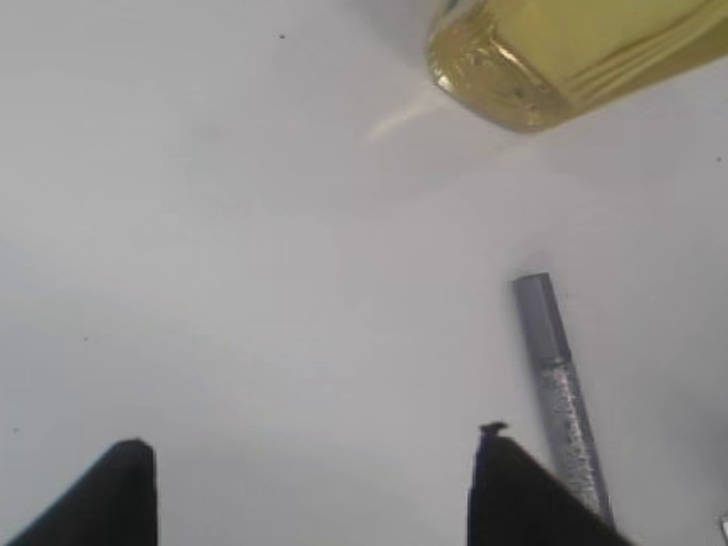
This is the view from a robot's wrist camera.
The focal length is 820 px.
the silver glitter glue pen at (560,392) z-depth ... 30 cm
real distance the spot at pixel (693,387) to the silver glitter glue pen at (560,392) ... 6 cm
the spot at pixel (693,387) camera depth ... 32 cm
